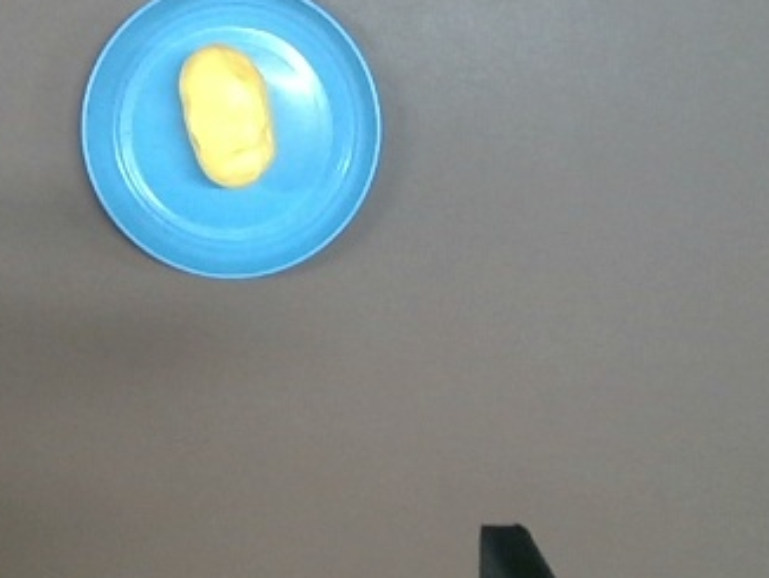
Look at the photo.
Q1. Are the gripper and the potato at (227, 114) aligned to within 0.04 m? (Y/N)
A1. N

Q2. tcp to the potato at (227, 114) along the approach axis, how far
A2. Approx. 41.8 cm.

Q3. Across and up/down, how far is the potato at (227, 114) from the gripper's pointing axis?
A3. Left 1.3 cm, up 7.2 cm.

